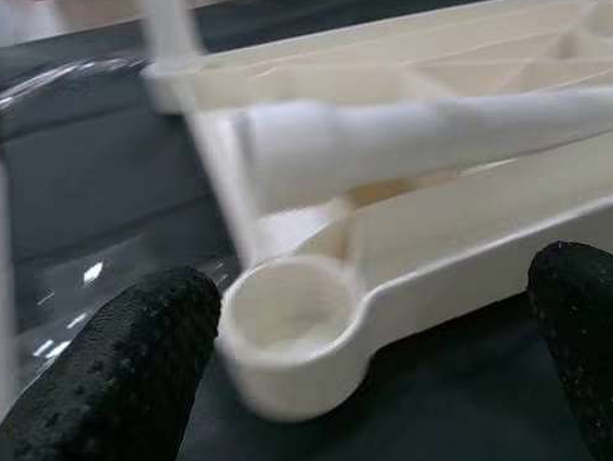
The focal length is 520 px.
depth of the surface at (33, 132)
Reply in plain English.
From where the picture was taken, the surface at (33, 132) is about 51.9 centimetres away.
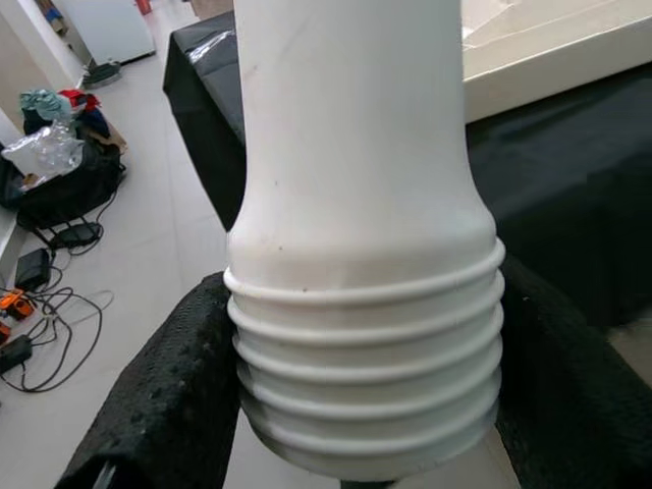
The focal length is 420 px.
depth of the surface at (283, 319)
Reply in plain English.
From where the picture was taken, the surface at (283, 319) is about 6.5 centimetres away.
